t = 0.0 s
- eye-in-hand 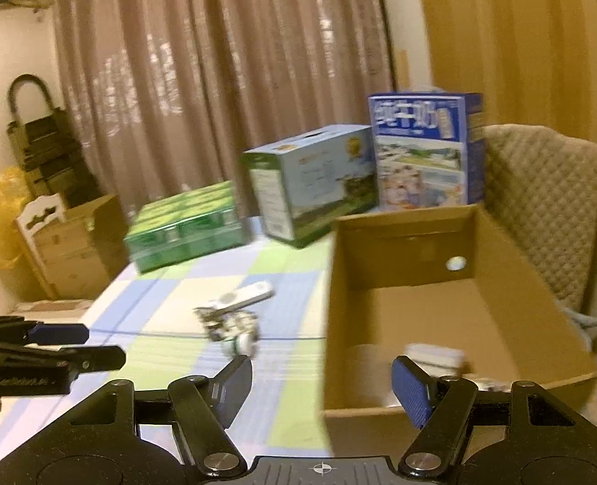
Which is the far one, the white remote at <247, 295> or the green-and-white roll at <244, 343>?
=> the white remote
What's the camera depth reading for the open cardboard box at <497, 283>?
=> 15.4 in
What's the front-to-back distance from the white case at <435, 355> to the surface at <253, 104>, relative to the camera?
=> 48.4 in
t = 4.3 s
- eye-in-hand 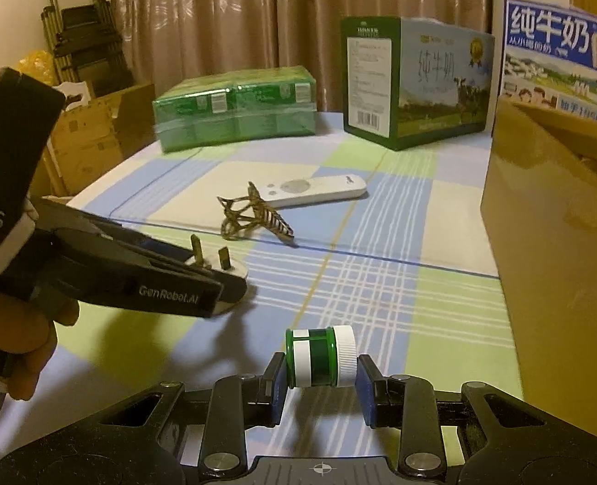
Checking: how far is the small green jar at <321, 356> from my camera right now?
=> 5.4 in
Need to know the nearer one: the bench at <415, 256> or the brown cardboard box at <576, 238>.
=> the brown cardboard box
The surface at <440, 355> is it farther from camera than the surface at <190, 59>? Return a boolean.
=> false
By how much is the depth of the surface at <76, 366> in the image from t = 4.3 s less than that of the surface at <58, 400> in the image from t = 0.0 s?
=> 8.4 in
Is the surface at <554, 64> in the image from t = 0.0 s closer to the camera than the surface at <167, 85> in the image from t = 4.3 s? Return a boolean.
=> true
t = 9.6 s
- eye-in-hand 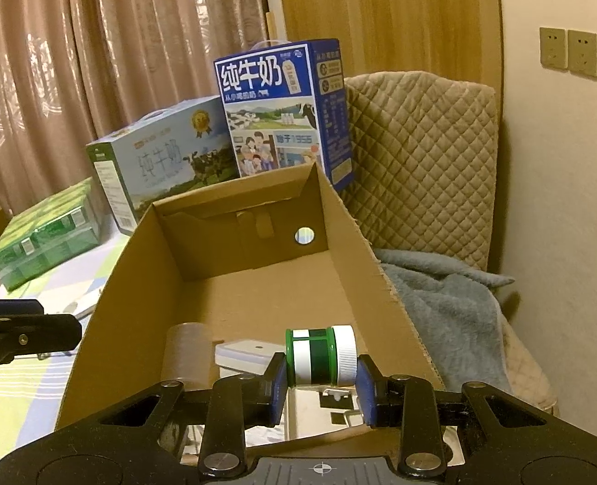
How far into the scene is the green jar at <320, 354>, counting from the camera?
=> 5.5 in
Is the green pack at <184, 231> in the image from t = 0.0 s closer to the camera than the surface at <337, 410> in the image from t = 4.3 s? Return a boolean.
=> false
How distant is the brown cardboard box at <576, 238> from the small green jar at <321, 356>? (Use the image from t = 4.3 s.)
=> 5.1 in
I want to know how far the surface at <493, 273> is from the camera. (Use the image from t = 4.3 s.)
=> 10.0 in
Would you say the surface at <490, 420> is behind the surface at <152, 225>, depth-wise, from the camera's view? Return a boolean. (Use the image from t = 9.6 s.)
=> false
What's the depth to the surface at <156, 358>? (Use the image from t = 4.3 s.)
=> 8.2 in
